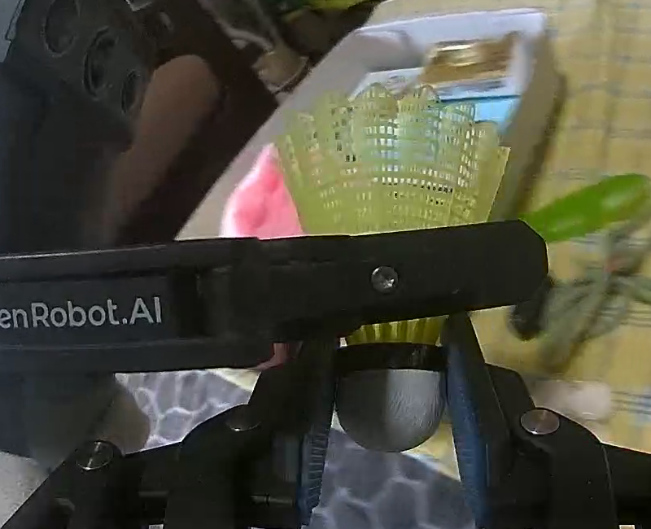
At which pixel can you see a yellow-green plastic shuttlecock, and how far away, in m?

(x=391, y=174), 0.124 m

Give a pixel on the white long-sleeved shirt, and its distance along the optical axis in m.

The camera can't see the white long-sleeved shirt from here.

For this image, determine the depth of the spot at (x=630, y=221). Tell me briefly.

The spot at (x=630, y=221) appears at a camera distance of 0.256 m.

